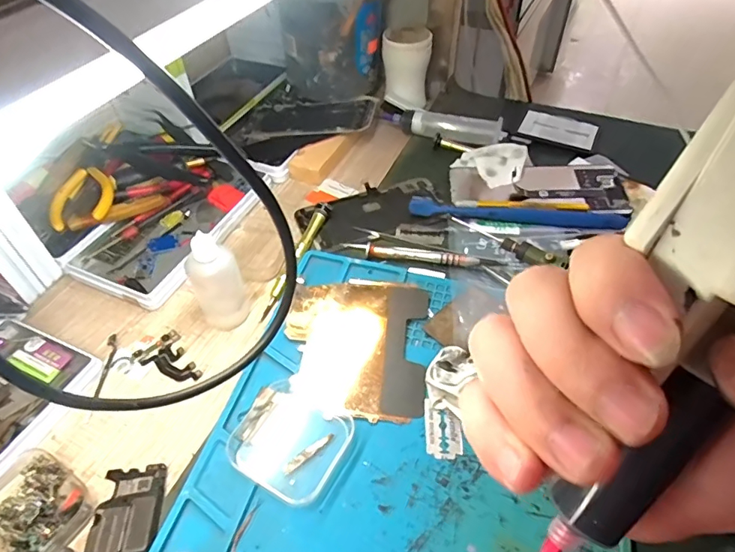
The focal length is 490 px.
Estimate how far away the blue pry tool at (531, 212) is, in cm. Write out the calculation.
Edge pixels: (408, 206), (627, 225)
Real span across the view: about 19.4 cm
Apparent span = sqrt((627 - 408)^2 + (225 - 206)^2) = 220 px
Depth = focal length * real span / apparent span = 490 * 19.4 / 220 = 43.2 cm
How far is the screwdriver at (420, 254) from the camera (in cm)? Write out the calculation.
Edge pixels: (342, 247), (481, 263)
Real span across the view: about 11.7 cm
Apparent span = sqrt((481 - 342)^2 + (263 - 247)^2) = 140 px
Depth = focal length * real span / apparent span = 490 * 11.7 / 140 = 41.0 cm
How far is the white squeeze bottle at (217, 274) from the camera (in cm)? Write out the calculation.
Edge pixels: (196, 232), (237, 327)
Real span across the view: about 7.4 cm
Apparent span = sqrt((237 - 196)^2 + (327 - 232)^2) = 103 px
Depth = focal length * real span / apparent span = 490 * 7.4 / 103 = 35.2 cm
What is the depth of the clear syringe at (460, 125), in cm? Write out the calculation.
Edge pixels: (399, 122), (507, 134)
Real span across the view: about 11.6 cm
Apparent span = sqrt((507 - 399)^2 + (134 - 122)^2) = 109 px
Depth = focal length * real span / apparent span = 490 * 11.6 / 109 = 52.1 cm
